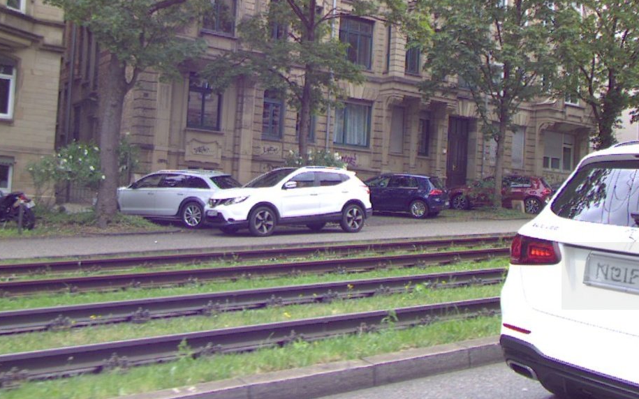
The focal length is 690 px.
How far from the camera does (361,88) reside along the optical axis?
2962cm

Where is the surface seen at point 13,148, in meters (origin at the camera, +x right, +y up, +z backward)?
(-9.77, 1.53, -20.97)

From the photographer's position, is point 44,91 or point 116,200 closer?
point 116,200

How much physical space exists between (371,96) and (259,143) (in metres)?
5.98

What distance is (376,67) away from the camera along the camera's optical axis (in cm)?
3004

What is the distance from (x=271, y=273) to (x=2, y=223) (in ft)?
34.2

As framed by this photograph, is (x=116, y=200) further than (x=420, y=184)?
No

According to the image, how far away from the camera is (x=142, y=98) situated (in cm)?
2357

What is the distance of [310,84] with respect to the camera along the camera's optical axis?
67.0ft

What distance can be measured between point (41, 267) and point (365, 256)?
4.52 metres

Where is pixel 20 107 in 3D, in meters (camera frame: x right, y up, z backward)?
(-9.64, 2.82, -21.11)

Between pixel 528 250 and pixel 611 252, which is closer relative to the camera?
pixel 611 252

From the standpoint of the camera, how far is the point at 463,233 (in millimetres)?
3214

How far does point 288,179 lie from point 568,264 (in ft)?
45.2

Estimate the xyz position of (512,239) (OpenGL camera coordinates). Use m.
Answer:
(0.80, -0.16, -3.02)

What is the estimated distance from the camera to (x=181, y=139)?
24.6 m

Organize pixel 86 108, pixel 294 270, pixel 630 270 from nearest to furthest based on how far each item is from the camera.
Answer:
1. pixel 630 270
2. pixel 294 270
3. pixel 86 108

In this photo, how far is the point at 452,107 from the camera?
3301 cm

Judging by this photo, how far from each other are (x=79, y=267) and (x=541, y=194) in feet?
23.2

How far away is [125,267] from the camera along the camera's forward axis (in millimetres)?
8892

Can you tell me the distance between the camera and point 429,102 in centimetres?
3189

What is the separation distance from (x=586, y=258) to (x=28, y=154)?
2122 centimetres

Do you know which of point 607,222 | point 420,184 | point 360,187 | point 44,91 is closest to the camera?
point 607,222
